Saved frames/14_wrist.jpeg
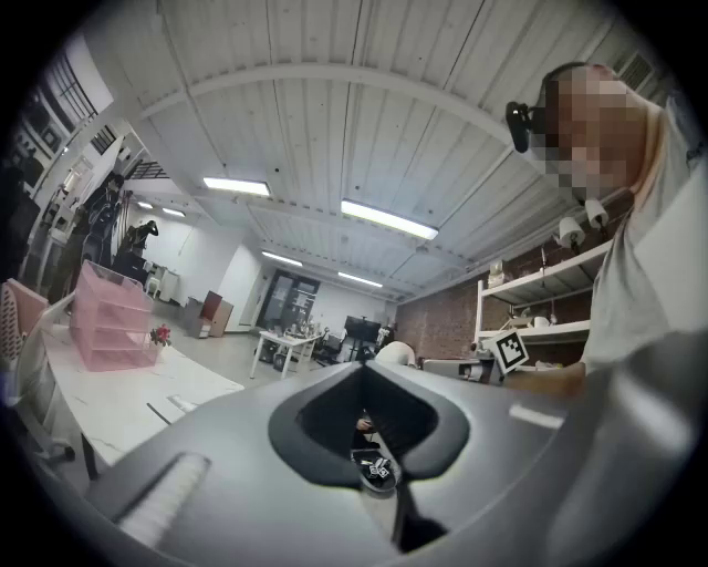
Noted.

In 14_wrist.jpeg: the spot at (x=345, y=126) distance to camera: 4 ft
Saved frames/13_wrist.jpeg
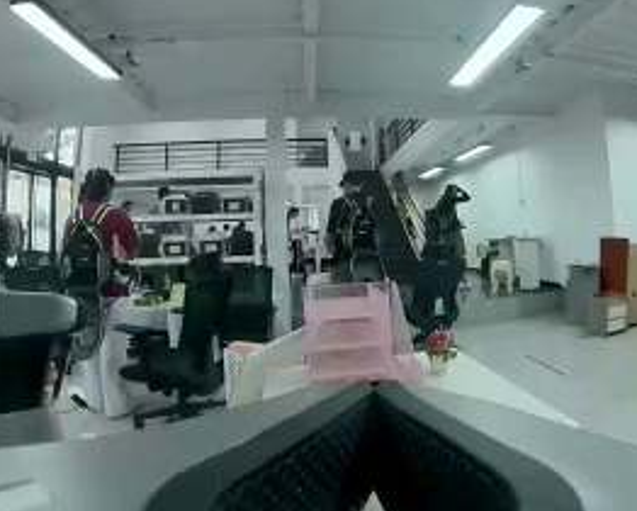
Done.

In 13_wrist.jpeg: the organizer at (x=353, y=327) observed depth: 3 ft
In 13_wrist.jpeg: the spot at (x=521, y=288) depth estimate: 15 ft
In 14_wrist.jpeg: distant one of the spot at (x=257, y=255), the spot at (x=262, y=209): the spot at (x=257, y=255)
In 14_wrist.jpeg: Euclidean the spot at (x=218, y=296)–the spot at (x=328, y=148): 12 ft
